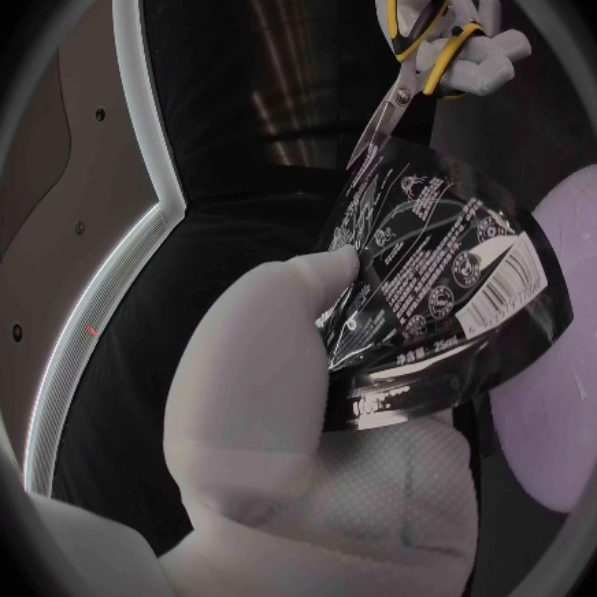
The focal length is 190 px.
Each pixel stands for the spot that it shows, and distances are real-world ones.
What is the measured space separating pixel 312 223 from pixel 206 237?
2.330 ft

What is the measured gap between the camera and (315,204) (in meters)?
1.17

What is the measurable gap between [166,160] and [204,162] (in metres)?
0.30

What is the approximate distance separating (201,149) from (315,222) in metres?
0.90

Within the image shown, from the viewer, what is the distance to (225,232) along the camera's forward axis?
115.0 cm

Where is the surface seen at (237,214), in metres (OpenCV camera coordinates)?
(-0.436, -0.479, 1.241)

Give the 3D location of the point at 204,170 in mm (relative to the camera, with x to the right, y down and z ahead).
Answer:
(-691, -744, 1149)

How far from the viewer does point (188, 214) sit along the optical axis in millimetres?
1346

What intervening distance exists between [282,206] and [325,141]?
441mm

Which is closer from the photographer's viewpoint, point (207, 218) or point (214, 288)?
point (214, 288)

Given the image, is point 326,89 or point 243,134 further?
point 243,134

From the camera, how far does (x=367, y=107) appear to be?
0.73 metres

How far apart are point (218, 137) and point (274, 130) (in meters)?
0.39

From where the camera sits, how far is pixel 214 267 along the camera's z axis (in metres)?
0.97

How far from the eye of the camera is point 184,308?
83.3cm

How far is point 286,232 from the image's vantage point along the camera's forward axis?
1.09m

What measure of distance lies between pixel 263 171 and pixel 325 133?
0.46 m

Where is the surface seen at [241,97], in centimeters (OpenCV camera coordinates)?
(-34.4, -93.6, 82.7)

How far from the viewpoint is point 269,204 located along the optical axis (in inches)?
48.63

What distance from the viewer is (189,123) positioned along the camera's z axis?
0.93 metres
